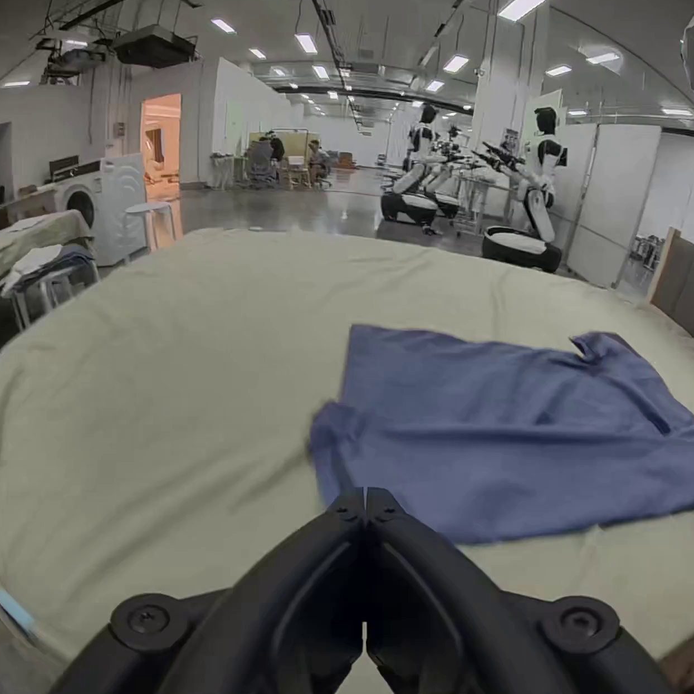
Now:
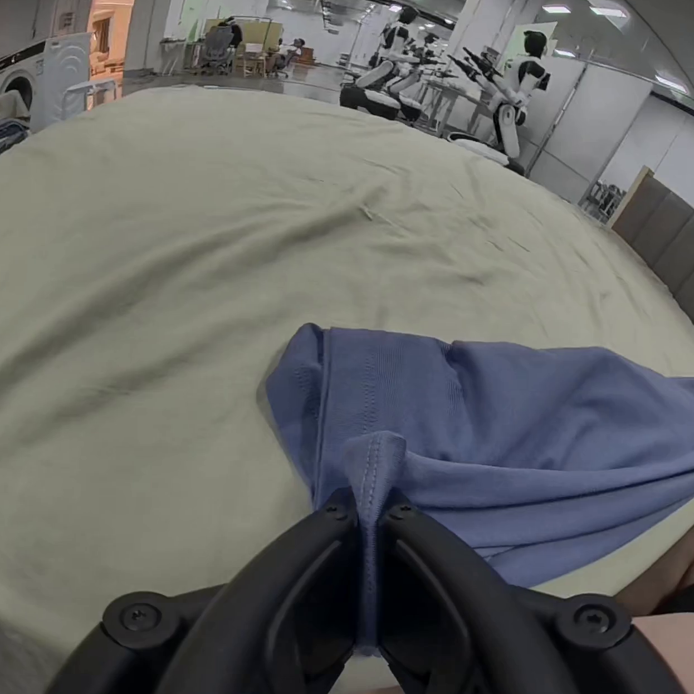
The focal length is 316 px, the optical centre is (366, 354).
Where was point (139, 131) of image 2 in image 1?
[194, 303]
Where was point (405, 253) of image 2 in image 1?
[412, 448]
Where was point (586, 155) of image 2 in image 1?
[617, 220]
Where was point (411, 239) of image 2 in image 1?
[421, 430]
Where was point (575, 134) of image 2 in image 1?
[603, 201]
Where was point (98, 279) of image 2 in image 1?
[182, 489]
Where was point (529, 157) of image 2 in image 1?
[565, 235]
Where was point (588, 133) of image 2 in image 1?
[615, 197]
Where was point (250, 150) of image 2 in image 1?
[289, 336]
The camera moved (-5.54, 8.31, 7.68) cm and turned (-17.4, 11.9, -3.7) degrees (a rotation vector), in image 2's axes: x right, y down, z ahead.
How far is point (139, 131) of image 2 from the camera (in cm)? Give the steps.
Same point in image 1: (194, 303)
Lens distortion: too large to triangulate
Depth ≈ 31.7 cm
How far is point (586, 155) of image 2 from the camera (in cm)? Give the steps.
Same point in image 1: (617, 220)
Lens distortion: too large to triangulate
Depth ≈ 211.3 cm
